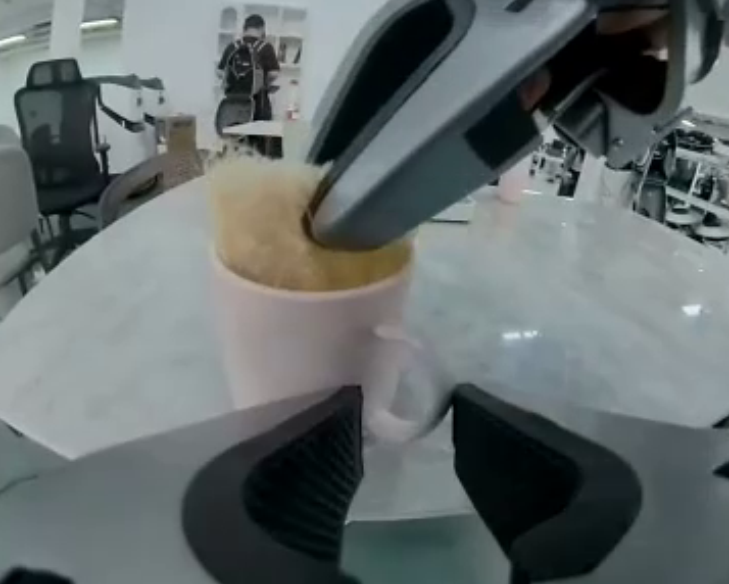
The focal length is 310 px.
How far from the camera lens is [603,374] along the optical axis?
0.190 metres

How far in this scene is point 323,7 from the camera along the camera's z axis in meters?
2.375

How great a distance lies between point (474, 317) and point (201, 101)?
11.917 ft

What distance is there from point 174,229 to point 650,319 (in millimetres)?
532

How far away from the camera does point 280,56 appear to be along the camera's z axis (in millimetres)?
2591

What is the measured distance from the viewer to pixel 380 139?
0.092 m

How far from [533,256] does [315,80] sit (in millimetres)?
3336

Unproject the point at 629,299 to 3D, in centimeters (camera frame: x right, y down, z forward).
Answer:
(29.6, 2.0, 27.6)

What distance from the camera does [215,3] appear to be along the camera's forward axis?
7.186ft

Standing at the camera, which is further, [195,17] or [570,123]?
[195,17]

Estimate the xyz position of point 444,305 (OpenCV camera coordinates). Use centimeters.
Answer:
(6.8, 1.2, 26.0)

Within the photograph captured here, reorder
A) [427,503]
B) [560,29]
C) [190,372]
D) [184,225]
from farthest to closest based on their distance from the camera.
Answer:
[184,225] → [190,372] → [427,503] → [560,29]

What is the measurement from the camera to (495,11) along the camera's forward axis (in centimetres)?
6.7

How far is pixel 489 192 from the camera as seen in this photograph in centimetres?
62.2

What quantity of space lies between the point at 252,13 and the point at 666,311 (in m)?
3.812

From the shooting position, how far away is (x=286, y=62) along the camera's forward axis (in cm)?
263.6

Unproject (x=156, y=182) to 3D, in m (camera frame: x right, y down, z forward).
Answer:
(-0.839, -0.399, 1.073)

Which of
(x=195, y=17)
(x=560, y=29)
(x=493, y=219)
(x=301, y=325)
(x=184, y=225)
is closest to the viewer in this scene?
(x=560, y=29)

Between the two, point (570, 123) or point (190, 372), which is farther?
point (190, 372)

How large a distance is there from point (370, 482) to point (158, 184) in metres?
1.344

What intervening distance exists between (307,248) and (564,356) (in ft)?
0.692

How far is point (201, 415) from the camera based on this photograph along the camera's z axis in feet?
0.504

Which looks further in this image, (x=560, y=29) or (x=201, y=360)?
(x=201, y=360)
